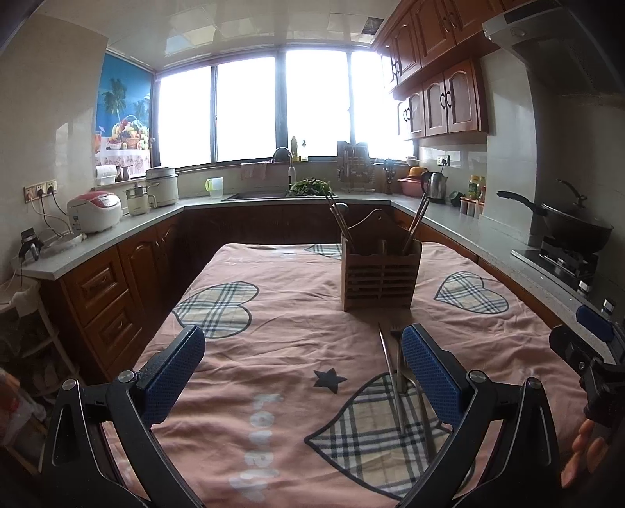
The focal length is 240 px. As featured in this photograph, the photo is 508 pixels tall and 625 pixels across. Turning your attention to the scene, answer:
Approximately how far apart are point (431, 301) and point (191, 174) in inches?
85.44

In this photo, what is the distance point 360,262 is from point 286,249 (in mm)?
388

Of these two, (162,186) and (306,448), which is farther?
(162,186)

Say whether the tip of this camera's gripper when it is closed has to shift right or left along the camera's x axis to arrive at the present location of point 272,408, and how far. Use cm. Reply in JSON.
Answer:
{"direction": "left", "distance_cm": 3.3}

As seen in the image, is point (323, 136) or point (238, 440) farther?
point (323, 136)

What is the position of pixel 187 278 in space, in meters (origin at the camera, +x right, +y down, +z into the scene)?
(-0.820, 0.162, 1.607)

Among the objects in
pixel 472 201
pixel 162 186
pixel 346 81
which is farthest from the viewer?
pixel 346 81

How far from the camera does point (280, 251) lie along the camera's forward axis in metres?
0.763

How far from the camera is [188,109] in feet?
6.269

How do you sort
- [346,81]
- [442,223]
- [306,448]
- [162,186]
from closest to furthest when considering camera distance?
1. [306,448]
2. [442,223]
3. [162,186]
4. [346,81]

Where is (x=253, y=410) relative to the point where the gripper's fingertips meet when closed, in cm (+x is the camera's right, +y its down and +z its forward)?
(-5.7, 15.1, 11.5)

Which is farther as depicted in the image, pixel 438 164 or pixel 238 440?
pixel 438 164

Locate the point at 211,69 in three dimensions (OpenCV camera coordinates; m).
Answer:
(-0.887, -1.863, 1.751)

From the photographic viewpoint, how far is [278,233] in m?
1.579

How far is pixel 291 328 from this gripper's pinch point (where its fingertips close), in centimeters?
28.4

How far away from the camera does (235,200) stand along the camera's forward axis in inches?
63.29

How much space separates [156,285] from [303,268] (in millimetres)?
1023

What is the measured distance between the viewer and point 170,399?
6.9 cm

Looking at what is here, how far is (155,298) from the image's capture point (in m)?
1.184

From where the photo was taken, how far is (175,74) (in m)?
1.734

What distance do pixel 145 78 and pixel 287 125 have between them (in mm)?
1613

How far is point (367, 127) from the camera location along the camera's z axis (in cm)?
199.1

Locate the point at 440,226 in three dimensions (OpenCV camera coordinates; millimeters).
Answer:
(578, -123, 879)

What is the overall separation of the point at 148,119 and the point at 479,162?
2.875m

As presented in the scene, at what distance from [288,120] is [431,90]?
51.41 inches

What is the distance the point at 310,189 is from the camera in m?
1.689

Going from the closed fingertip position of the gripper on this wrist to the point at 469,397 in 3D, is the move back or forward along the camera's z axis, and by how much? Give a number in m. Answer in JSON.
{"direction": "back", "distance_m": 0.077}
